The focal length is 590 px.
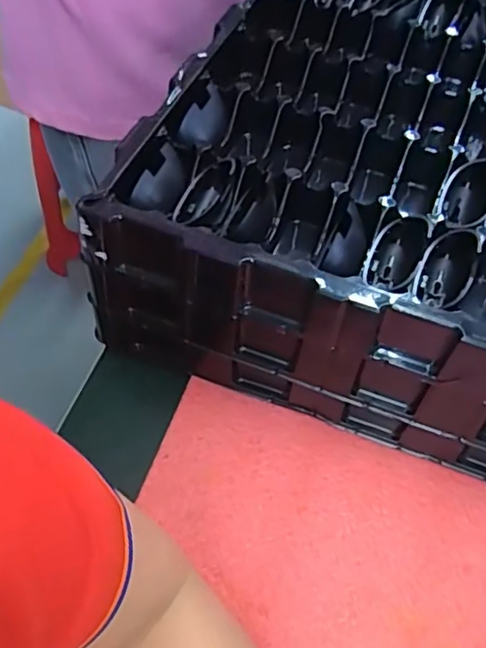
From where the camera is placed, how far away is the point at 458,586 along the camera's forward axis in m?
0.341

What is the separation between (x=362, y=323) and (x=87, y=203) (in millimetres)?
173

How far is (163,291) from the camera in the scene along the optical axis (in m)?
0.370

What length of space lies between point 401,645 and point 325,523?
8.0 centimetres

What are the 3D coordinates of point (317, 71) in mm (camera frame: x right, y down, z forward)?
(59, -196, 481)

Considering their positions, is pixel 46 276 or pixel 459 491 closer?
pixel 459 491

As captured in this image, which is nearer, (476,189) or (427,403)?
(427,403)

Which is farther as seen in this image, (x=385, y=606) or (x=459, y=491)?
(x=459, y=491)

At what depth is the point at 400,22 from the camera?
1.683ft

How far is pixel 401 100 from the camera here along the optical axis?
0.480 m

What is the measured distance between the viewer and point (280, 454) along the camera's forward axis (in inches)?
15.28

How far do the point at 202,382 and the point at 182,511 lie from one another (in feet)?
0.304

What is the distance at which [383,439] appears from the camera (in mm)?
393

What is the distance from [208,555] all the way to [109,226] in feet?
0.667

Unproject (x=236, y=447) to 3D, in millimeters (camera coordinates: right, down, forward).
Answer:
(-4, 84, 389)

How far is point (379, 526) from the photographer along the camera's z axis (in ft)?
1.188

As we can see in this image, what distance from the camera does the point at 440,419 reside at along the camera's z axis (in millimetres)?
351

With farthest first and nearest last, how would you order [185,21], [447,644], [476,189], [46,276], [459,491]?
[46,276] → [185,21] → [476,189] → [459,491] → [447,644]

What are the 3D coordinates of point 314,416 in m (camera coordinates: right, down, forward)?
(0.049, 0.065, 0.402)

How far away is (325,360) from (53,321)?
1.152 metres

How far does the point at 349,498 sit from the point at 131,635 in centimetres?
16.8

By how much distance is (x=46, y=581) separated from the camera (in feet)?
0.606

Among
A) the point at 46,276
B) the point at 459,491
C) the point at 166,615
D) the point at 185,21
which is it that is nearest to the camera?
the point at 166,615
